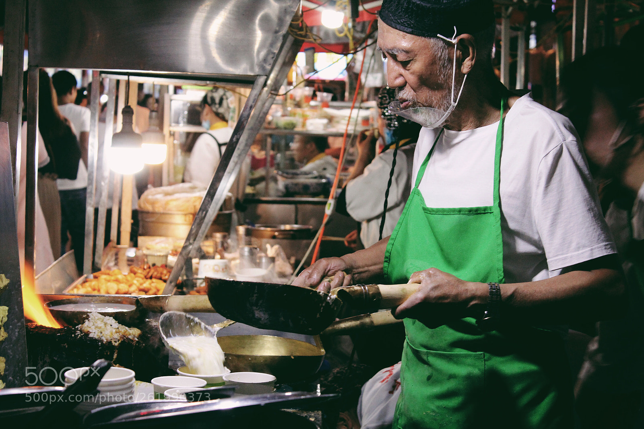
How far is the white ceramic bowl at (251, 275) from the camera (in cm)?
332.6
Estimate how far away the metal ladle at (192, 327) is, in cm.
171.6
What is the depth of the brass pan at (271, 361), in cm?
168.5
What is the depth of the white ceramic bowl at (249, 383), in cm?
152.0
